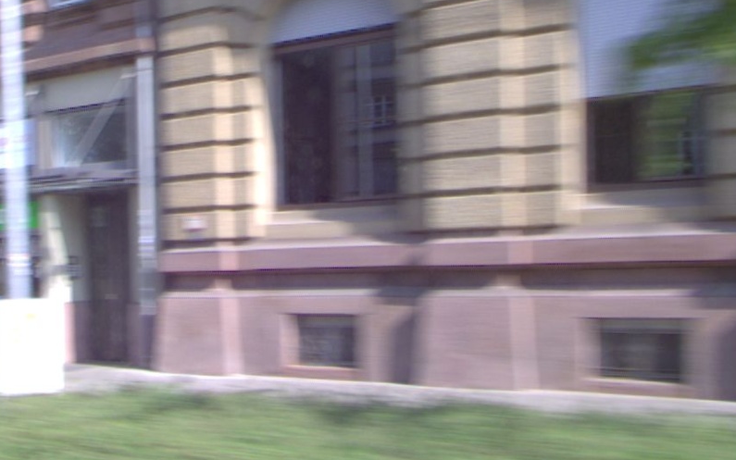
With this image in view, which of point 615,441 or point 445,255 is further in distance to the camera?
point 445,255

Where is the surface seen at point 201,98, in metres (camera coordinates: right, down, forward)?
(-2.22, -1.68, 11.98)

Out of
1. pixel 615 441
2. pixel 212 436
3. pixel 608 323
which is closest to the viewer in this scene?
pixel 615 441

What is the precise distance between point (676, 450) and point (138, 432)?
3342 millimetres

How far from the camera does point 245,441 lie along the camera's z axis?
5.63 m

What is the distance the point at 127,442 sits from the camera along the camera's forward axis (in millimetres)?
5690

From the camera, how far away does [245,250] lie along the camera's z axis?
11.7 m

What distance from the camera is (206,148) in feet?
39.0

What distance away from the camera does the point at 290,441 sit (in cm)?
579

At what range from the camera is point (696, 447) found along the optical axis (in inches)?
221

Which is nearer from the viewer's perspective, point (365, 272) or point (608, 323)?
point (608, 323)

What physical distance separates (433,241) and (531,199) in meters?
1.20

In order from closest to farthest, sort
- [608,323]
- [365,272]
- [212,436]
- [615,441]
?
[615,441] < [212,436] < [608,323] < [365,272]

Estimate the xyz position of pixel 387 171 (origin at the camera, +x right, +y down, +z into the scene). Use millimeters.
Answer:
(354, -1154, 19273)

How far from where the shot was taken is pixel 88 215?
13848 mm

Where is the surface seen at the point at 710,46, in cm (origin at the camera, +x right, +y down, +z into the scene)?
(203, -106, 601)

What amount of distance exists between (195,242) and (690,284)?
593cm

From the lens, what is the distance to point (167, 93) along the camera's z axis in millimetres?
12213

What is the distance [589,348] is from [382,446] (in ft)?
16.9

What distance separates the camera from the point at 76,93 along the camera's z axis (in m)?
13.1

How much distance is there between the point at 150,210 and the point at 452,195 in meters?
4.33

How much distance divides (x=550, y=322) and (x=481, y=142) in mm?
2038

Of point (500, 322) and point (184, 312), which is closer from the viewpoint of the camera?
point (500, 322)
